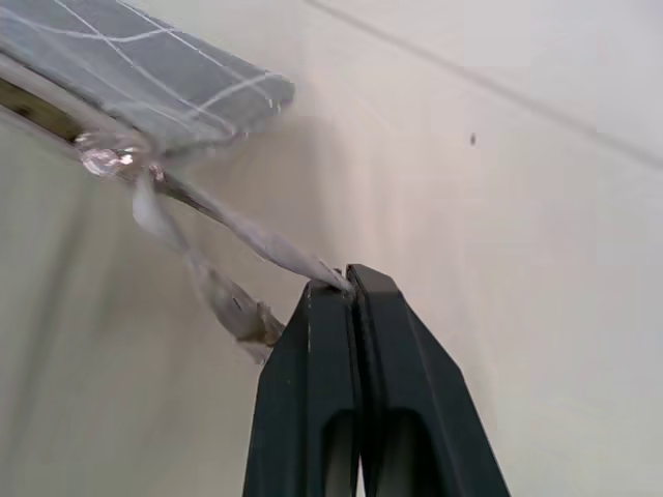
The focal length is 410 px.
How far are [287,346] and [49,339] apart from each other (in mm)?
113

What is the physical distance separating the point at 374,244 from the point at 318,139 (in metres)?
0.063

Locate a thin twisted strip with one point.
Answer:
(255,243)

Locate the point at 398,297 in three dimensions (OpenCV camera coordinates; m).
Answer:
(0.013, 0.009, 0.075)

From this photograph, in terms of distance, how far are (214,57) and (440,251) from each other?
110 mm

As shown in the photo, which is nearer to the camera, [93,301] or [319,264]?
[319,264]

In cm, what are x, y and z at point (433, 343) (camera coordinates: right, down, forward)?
(1.8, 1.6, 6.8)

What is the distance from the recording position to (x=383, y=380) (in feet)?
0.199

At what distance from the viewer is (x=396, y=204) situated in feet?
0.563

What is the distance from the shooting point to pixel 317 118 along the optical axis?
20.0 centimetres

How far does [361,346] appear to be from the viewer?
0.068 meters

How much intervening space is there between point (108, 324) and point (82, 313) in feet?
0.042

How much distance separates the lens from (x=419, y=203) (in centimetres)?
17.2

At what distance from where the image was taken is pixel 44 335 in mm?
137

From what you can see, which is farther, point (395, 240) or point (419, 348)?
point (395, 240)

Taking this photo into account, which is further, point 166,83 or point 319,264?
point 166,83

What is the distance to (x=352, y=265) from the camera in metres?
0.089

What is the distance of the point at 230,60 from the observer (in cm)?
14.9
